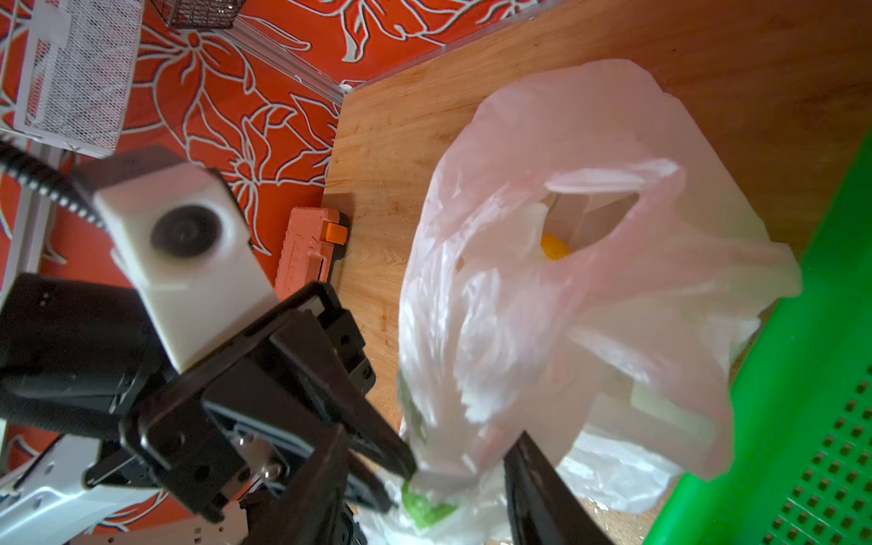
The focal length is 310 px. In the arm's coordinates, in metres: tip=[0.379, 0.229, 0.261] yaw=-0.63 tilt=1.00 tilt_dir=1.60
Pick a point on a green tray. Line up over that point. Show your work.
Green tray: pixel (785, 453)
Going straight down, the gripper lands at: (622, 386)
Gap right in the image: about 0.087 m
Gap up in the image: about -0.032 m
Image right, in the arm's axes = (cos(yaw), sin(yaw)) = (cos(-0.63), sin(-0.63)) = (0.808, -0.589)
Image up, in the arm's axes = (-sin(yaw), cos(yaw)) = (0.589, 0.808)
Move = gap right * image right + gap up * image up = 0.087 * (0.808, -0.589) + (-0.032) * (0.589, 0.808) = (0.051, -0.077) m
Target = tip + move = (0.379, 0.229) + (0.051, -0.077) = (0.430, 0.152) m
Length of the move = sqrt(0.051^2 + (-0.077)^2) = 0.092 m
Already lined up (within 0.02 m)? 0.092 >= 0.02, so no
